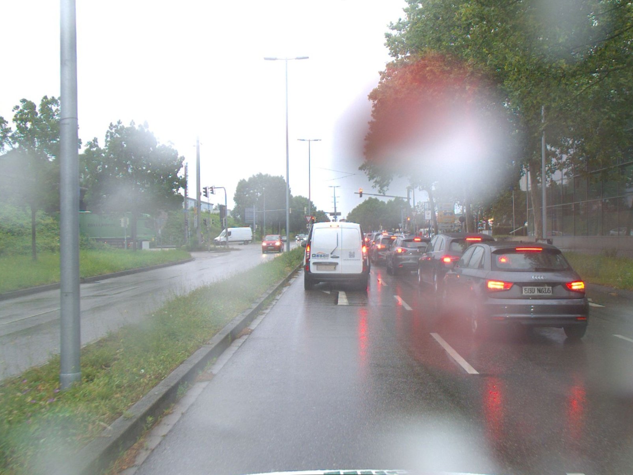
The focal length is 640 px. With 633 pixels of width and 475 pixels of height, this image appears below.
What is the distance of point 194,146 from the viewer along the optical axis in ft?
216

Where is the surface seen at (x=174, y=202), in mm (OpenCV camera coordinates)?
(-9580, -2266, 43490)

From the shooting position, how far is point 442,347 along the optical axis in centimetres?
886

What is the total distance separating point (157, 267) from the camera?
34447 millimetres

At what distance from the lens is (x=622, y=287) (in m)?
16.8

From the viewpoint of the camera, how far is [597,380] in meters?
8.59

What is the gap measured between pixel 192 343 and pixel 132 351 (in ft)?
2.62

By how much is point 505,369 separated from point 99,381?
223 inches

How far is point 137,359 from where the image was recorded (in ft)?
21.7

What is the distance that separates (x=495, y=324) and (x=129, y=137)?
3888 centimetres

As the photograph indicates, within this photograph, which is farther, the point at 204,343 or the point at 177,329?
the point at 177,329

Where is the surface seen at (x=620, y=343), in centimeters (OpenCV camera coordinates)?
(429, 144, 889)

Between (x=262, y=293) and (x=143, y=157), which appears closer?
(x=262, y=293)

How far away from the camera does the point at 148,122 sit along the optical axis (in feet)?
143

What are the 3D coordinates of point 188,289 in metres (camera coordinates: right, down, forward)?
(-2.55, 1.00, 12.84)

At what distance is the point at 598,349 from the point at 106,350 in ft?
20.8

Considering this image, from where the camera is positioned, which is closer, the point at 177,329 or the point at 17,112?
the point at 177,329

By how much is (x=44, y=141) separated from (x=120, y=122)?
1594cm

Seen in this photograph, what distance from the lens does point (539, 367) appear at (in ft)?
29.7

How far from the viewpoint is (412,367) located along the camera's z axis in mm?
7310

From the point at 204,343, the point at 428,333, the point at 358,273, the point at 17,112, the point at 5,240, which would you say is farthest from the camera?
the point at 5,240

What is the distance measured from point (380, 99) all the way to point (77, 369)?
2727 cm

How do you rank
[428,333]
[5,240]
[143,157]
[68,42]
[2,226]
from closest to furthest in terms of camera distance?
[68,42] < [428,333] < [5,240] < [2,226] < [143,157]
